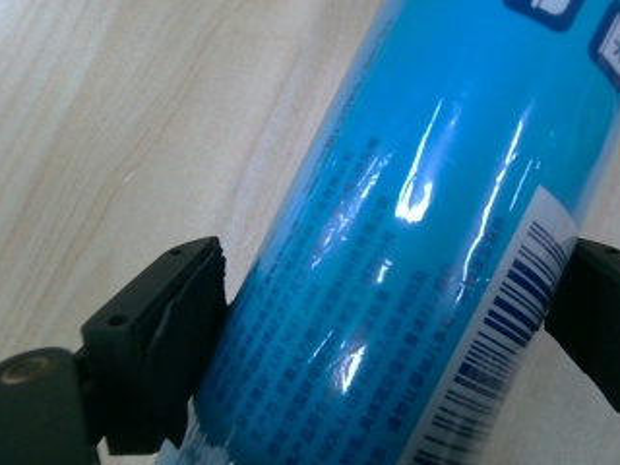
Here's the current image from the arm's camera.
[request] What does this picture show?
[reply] A shiny blue cylindrical package with printed text and a barcode sits between black gripper fingers above a pale wood-grain surface.
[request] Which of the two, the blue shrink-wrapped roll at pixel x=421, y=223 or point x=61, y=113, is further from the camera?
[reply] point x=61, y=113
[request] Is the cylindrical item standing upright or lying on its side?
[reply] Lying on its side
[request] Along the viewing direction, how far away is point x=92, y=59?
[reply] about 137 millimetres
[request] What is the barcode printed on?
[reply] The barcode is on the shiny blue wrapping of the cylindrical package.
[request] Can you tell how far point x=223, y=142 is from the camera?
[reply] about 131 millimetres
